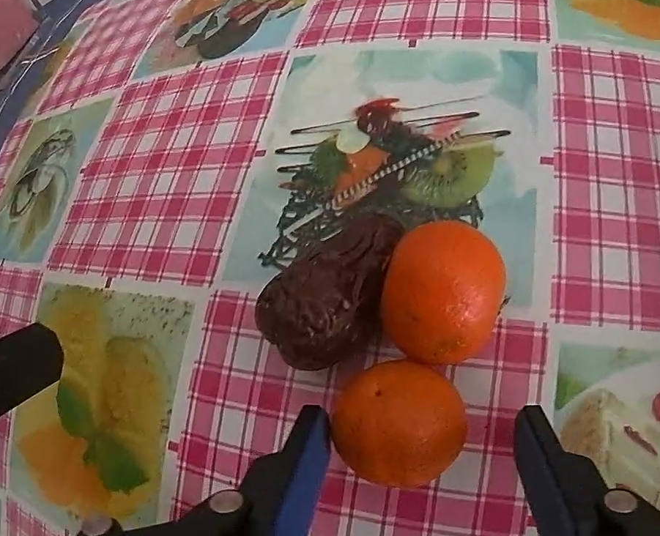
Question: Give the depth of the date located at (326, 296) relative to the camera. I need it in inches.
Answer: about 4.8 in

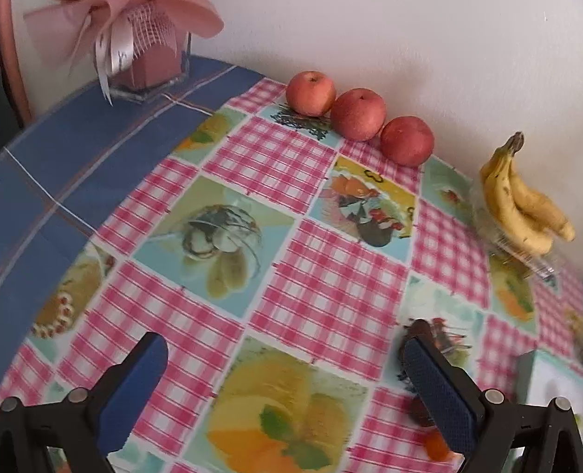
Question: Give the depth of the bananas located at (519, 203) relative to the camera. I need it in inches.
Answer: about 11.6 in

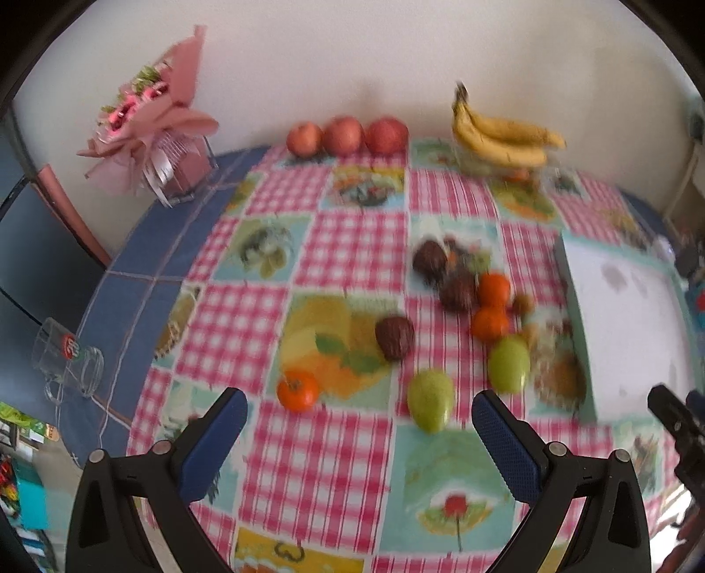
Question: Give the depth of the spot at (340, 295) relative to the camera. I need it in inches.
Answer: about 10.9 in

